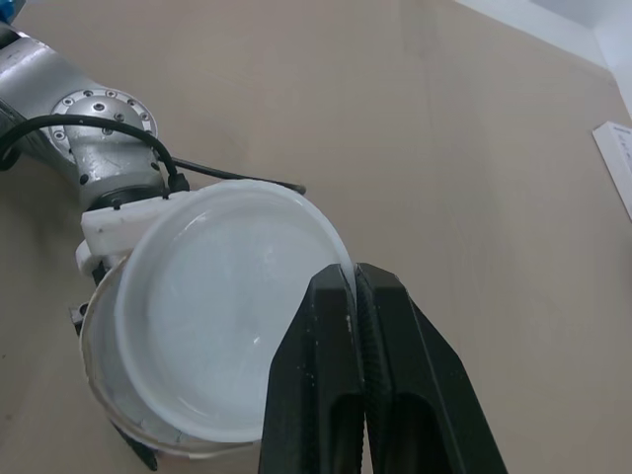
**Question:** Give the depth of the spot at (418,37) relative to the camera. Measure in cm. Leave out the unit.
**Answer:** 48.3

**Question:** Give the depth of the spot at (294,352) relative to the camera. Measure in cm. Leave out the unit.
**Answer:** 6.7

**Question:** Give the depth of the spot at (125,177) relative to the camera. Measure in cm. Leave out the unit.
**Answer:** 20.9

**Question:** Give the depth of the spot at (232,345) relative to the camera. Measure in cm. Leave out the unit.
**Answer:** 11.3

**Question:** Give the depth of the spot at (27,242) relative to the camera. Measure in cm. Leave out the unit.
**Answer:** 23.2

